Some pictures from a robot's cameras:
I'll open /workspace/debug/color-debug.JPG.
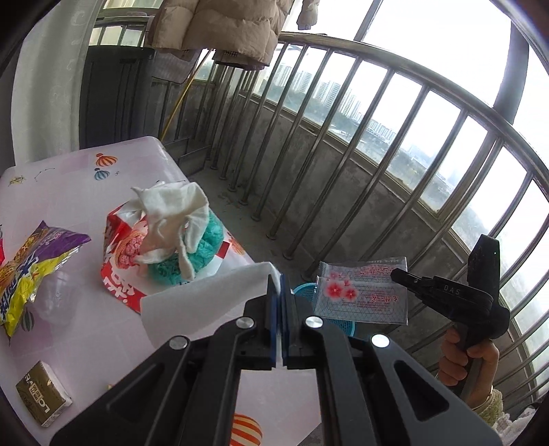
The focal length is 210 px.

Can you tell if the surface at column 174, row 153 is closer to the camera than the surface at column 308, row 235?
no

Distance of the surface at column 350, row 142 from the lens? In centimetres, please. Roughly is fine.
72

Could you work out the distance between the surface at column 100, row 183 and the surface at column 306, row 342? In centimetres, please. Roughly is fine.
49

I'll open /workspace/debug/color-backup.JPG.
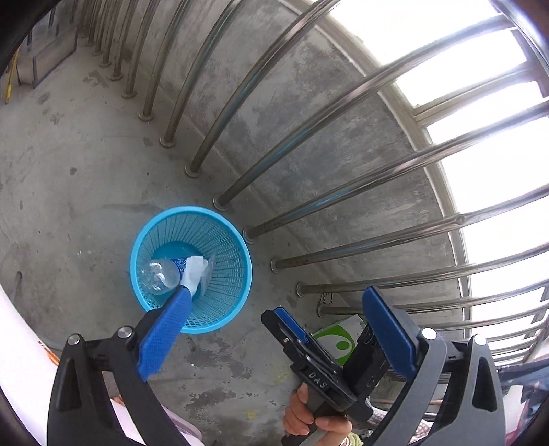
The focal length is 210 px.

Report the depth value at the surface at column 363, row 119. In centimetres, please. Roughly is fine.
40

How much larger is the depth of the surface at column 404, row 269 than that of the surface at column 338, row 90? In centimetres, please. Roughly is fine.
28

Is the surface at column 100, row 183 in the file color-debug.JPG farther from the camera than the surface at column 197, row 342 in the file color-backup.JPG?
no

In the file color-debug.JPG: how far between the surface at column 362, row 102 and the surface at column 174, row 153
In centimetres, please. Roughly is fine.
117

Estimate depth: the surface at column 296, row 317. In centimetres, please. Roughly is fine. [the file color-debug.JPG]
8

